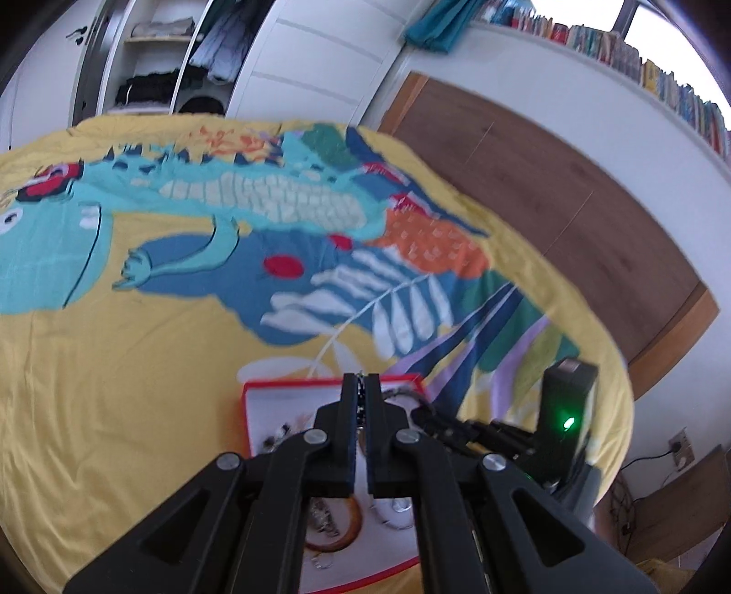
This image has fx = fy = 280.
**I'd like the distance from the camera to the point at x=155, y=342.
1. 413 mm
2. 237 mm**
2.

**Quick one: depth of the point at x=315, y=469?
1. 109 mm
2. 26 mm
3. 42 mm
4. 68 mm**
4.

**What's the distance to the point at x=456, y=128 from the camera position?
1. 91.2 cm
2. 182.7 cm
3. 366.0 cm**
1.

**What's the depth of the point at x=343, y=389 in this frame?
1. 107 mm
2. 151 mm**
1.

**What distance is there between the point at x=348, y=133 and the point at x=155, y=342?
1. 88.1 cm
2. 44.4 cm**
1.

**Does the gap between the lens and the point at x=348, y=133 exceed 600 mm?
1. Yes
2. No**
1.

